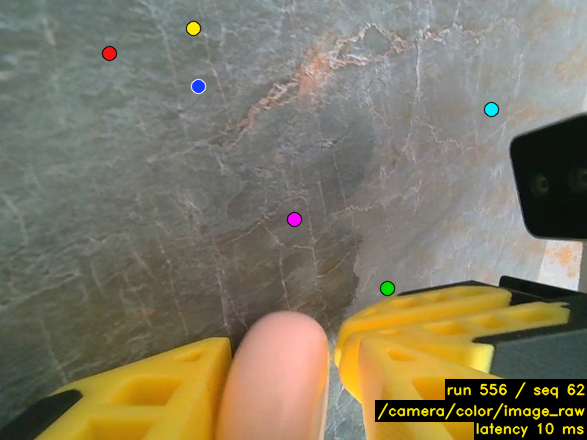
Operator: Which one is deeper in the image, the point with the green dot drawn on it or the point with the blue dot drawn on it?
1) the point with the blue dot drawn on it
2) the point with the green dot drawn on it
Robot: 2
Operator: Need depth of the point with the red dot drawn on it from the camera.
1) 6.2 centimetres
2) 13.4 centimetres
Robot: 1
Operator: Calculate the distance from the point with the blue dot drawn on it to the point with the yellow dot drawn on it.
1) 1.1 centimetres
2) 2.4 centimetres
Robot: 1
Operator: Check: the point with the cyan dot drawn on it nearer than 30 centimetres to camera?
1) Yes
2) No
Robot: 1
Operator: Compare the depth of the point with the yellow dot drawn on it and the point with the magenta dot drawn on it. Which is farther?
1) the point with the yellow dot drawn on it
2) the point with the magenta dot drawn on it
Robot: 2
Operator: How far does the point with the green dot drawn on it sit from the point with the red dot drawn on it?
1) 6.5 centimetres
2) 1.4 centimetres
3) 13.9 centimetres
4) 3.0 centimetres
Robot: 3
